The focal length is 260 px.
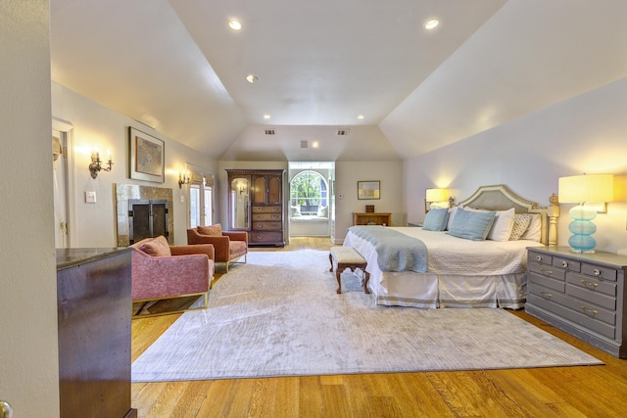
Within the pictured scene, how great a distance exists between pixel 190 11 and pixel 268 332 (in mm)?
3078

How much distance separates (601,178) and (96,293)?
3.87 metres

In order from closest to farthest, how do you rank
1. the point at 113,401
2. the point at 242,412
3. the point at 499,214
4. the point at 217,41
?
1. the point at 113,401
2. the point at 242,412
3. the point at 217,41
4. the point at 499,214

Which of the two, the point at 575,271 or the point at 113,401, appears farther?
the point at 575,271

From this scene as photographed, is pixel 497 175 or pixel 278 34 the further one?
pixel 497 175

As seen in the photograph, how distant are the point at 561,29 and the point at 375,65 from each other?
174 cm

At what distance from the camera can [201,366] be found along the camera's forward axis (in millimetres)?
2002

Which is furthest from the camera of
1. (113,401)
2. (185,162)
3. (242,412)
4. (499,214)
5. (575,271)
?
(185,162)

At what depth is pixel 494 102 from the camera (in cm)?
356

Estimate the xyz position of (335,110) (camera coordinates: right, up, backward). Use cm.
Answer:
(42, 188, -502)

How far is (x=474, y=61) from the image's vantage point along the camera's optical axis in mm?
3125

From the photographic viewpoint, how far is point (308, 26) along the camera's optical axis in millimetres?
2611

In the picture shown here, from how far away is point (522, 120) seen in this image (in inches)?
138

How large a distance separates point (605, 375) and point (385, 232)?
251cm

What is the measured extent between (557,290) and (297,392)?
8.72ft

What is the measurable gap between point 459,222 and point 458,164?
1585 millimetres

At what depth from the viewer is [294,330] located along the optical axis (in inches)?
99.3

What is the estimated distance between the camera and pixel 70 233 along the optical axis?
259cm

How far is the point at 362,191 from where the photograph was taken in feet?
25.0

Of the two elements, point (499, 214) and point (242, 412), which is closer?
point (242, 412)

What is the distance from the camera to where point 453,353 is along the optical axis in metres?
2.16

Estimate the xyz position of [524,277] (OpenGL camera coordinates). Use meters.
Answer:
(2.47, -0.80, -3.09)

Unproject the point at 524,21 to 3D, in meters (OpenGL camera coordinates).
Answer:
(1.93, 1.72, -2.42)
